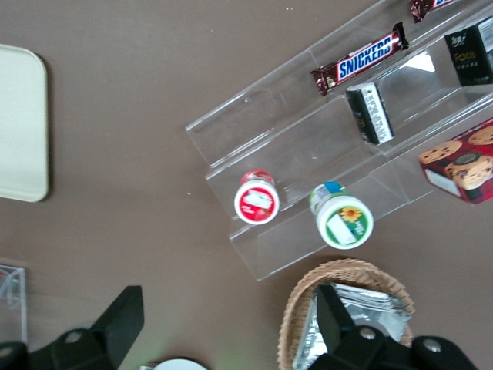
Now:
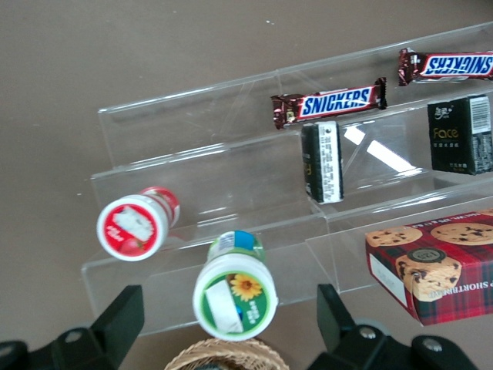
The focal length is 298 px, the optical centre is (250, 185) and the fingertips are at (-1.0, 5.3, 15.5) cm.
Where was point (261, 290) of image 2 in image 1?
[361, 213]
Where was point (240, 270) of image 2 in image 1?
[344, 205]
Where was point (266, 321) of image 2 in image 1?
[369, 231]
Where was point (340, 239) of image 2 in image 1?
[398, 165]
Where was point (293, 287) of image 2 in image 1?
[375, 208]
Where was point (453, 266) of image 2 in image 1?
[486, 160]
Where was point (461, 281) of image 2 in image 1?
out of view
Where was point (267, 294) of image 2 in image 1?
[365, 215]
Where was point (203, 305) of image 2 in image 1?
[328, 233]
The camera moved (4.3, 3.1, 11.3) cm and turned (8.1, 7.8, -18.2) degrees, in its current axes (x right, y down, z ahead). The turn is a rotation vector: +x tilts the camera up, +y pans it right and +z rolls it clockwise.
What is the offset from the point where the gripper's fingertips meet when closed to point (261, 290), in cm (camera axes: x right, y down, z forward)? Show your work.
Match in image 1: (361, 213)
Lens distortion: small
Corrected for the turn = (361, 213) rotated by (-8.1, -7.8, 18.2) degrees = (299, 281)
Parallax in x = 299 - 261 = 38 px
Pixels from centre = 299 - 250 = 49 px
Depth = (focal length · move right - pixels from centre · move ahead) / parallax = (298 · 4.3 - 49 · 11.3) / 38 = (1281.4 - 553.7) / 38 = 727.7 / 38 = 19.2 cm
Right of the camera = (x - centre x) · depth / focal length = (261 - 250) · 19.2 / 298 = 0.7 cm
Down from the camera = (y - centre y) · depth / focal length = (290 - 185) · 19.2 / 298 = 6.8 cm
Offset = (right, down, depth) - fingertips = (0.7, 6.8, 19.2) - (-1.0, 5.3, 15.5) = (1.7, 1.5, 3.7) cm
Would the fingertips close on that exact spot? no
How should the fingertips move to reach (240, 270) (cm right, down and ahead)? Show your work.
Match in image 1: (344, 205)
Lens distortion: small
Corrected for the turn = (344, 205) rotated by (-8.1, -7.8, 18.2) degrees = (286, 268)
Parallax in x = 286 - 240 = 46 px
Pixels from centre = 286 - 250 = 36 px
Depth = (focal length · move right - pixels from centre · move ahead) / parallax = (298 · 4.3 - 36 · 11.3) / 46 = (1281.4 - 406.8) / 46 = 874.6 / 46 = 19.0 cm
Right of the camera = (x - centre x) · depth / focal length = (240 - 250) · 19.0 / 298 = -0.6 cm
Down from the camera = (y - centre y) · depth / focal length = (270 - 185) · 19.0 / 298 = 5.4 cm
Offset = (right, down, depth) - fingertips = (-0.6, 5.4, 19.0) - (-1.0, 5.3, 15.5) = (0.4, 0.1, 3.5) cm
Would the fingertips close on that exact spot? no
